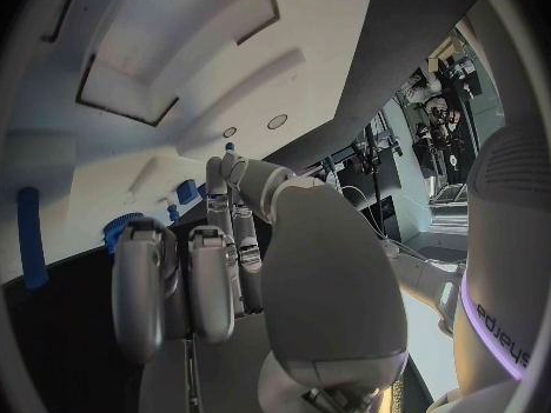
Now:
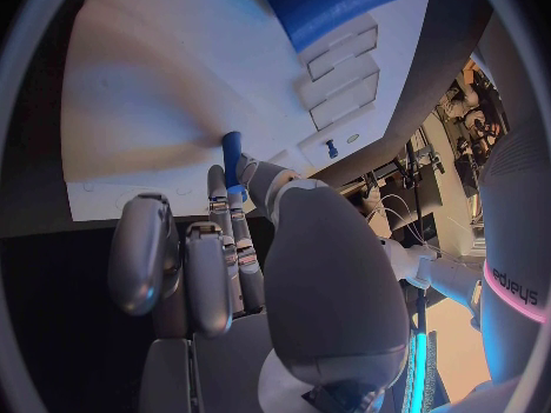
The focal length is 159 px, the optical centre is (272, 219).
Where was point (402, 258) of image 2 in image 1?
hidden
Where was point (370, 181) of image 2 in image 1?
[327, 166]
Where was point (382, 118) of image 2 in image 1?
[329, 87]
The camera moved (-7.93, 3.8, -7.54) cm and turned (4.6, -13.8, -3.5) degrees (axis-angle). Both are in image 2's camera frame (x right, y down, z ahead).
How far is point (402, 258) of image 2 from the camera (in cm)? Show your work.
In image 1: hidden, so can't triangulate
Estimated depth: about 33.3 cm
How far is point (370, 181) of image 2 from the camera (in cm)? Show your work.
In image 1: (327, 166)
Lens distortion: too large to triangulate
Estimated depth: about 124.2 cm
